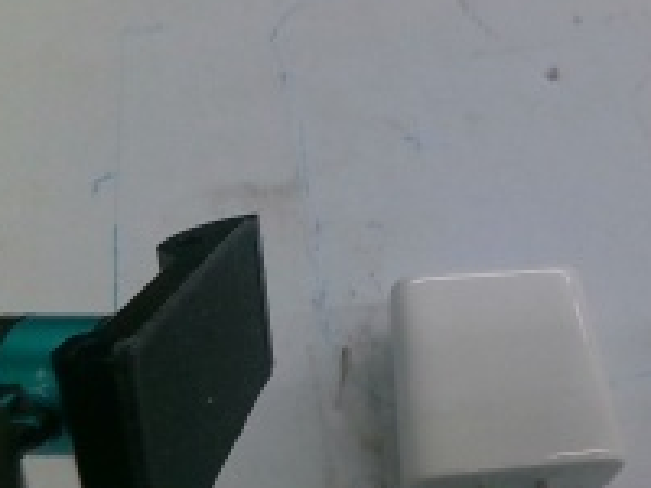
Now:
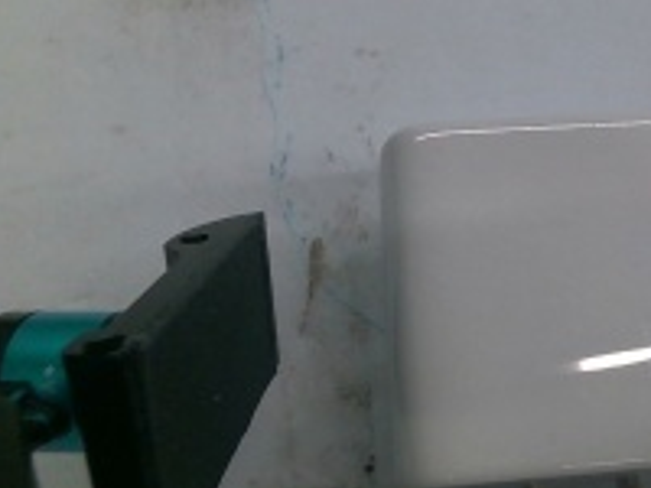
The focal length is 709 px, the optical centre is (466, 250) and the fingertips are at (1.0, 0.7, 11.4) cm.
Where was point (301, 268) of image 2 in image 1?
[335, 366]
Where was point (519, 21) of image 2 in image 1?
[475, 202]
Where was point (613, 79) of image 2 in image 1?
[537, 240]
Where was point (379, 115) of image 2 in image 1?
[384, 267]
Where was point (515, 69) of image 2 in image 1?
[473, 234]
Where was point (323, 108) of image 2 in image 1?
[347, 262]
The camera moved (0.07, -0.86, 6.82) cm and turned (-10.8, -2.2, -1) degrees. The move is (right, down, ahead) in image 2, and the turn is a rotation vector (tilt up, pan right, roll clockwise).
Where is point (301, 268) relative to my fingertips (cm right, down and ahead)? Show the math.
Same point in image 1: (335, 366)
Lens distortion: small
With the camera's turn undone = (335, 366) rotated by (10.8, 2.2, 1) degrees = (364, 229)
Disparity in x = 364 - 301 = 63 px
Pixels from centre = 364 - 466 = -102 px
Depth = (focal length * move right - pixels from centre * move ahead) / disparity = (709 * 0.07 - (-102) * 6.82) / 63 = (49.63 - (-695.64)) / 63 = 745.27 / 63 = 11.8 cm
Right of the camera = (x - centre x) * depth / focal length = (301 - 466) * 11.8 / 709 = -2.7 cm
Down from the camera = (y - centre y) * depth / focal length = (268 - 250) * 11.8 / 709 = 0.3 cm
Offset = (right, down, depth) - fingertips = (-2.7, 0.3, 11.8) - (1.0, 0.7, 11.4) = (-3.7, -0.4, 0.4) cm
Between the fingers? maybe
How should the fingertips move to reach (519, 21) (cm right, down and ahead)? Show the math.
Same point in image 1: (475, 202)
Lens distortion: small
With the camera's turn undone = (475, 202) rotated by (10.8, 2.2, 1) degrees = (505, 65)
Disparity in y = 65 - 21 = 44 px
Pixels from centre = 65 - 250 = -185 px
Depth = (focal length * move down - pixels from centre * move ahead) / disparity = (709 * (-0.86) - (-185) * 6.82) / 44 = (-609.74 - (-1261.7)) / 44 = 651.96 / 44 = 14.8 cm
Right of the camera = (x - centre x) * depth / focal length = (519 - 466) * 14.8 / 709 = 1.1 cm
Down from the camera = (y - centre y) * depth / focal length = (21 - 250) * 14.8 / 709 = -4.8 cm
Offset = (right, down, depth) - fingertips = (1.1, -4.8, 14.8) - (1.0, 0.7, 11.4) = (0.1, -5.5, 3.4) cm
Between the fingers? no
